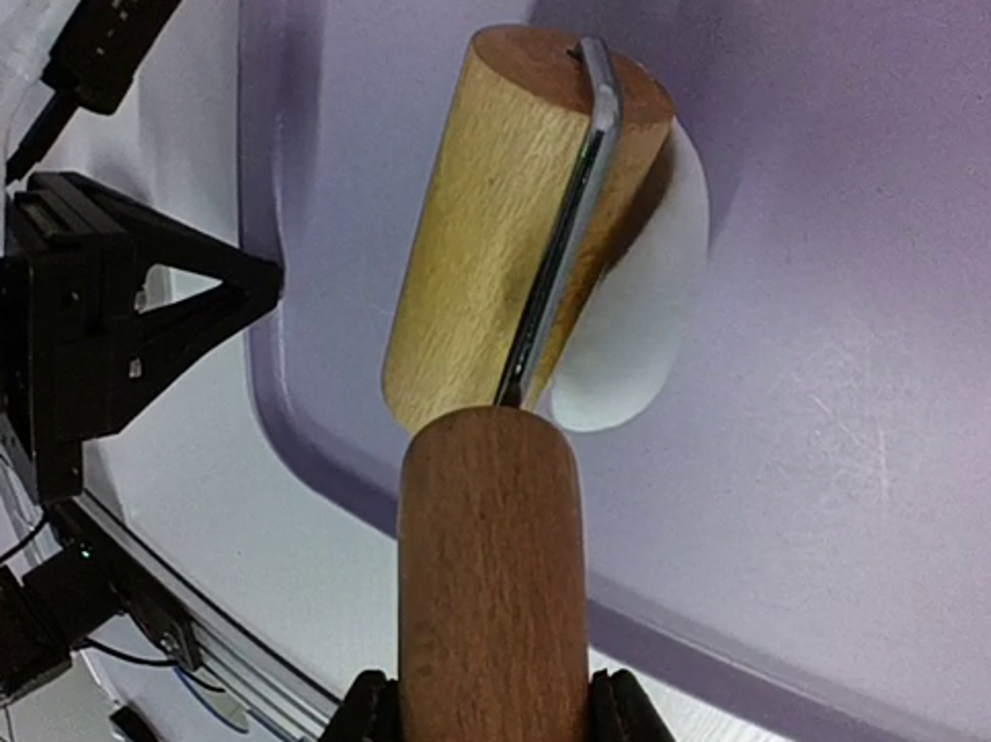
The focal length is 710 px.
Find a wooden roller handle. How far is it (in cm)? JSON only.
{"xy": [491, 546], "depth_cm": 8.6}
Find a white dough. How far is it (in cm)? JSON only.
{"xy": [622, 345], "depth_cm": 13.6}
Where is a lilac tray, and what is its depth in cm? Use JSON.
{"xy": [887, 523], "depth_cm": 14.0}
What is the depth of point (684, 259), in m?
0.131
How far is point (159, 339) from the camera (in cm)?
19.0
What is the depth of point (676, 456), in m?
0.161
